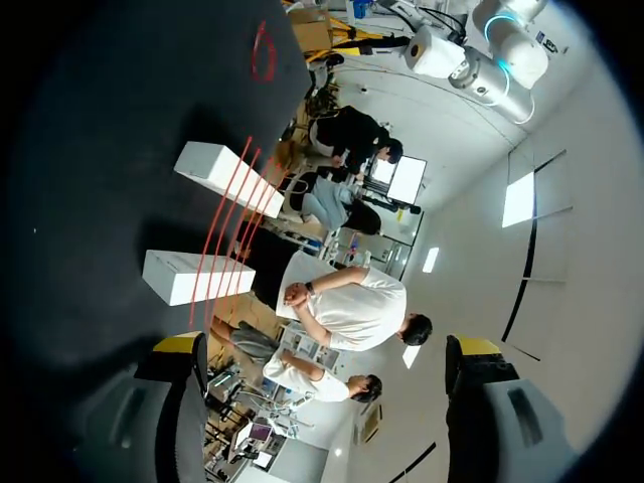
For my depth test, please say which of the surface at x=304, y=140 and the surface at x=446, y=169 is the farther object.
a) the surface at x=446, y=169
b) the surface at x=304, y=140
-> a
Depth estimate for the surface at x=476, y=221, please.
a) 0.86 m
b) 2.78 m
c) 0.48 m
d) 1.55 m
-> b
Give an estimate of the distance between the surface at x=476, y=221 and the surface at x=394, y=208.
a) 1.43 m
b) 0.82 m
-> a
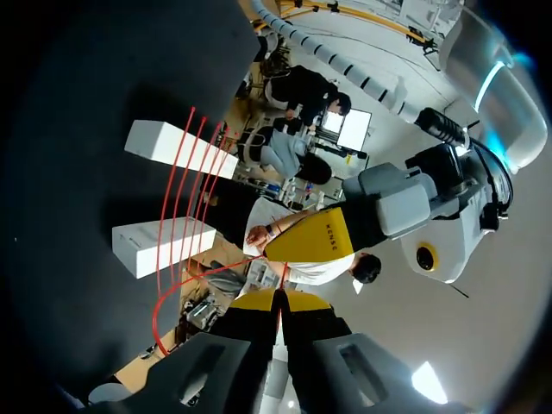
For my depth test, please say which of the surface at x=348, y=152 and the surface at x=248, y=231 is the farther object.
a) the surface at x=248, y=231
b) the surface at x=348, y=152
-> b
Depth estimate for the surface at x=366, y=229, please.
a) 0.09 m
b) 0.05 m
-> a
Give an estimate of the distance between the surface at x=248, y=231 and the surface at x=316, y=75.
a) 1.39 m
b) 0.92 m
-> a
